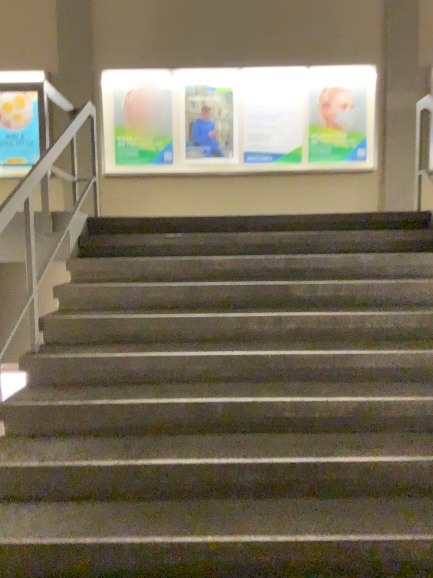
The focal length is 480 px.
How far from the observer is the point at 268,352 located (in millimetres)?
2486

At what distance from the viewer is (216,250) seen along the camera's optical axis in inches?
141

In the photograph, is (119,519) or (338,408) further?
(338,408)

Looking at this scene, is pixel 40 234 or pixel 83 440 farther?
pixel 40 234

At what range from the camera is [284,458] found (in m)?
2.06

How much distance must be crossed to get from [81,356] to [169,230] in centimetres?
149

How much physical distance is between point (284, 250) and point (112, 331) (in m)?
1.48

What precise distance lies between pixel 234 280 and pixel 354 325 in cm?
92

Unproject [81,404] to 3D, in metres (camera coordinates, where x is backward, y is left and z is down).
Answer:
(-2.25, 0.63, 0.57)

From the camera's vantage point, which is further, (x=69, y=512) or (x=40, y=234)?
(x=40, y=234)

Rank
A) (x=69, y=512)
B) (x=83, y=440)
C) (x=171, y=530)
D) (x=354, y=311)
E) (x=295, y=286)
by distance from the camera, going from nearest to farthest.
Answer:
(x=171, y=530), (x=69, y=512), (x=83, y=440), (x=354, y=311), (x=295, y=286)

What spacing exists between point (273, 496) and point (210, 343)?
96 cm

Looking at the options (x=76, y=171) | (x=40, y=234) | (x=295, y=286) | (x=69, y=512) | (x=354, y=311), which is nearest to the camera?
(x=69, y=512)

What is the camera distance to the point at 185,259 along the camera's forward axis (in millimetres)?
3521

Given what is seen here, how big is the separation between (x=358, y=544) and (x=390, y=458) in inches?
15.6

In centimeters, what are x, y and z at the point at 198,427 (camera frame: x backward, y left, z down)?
(-225, 8, 68)

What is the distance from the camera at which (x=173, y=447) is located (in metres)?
2.15

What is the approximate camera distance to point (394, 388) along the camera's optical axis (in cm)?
236

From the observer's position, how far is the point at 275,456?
2.08 meters

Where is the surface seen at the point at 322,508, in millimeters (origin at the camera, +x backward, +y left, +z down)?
(-1965, -440, 927)

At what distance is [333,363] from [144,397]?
986 mm

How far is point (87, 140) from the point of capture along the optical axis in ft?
12.6

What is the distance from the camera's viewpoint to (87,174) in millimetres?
3762
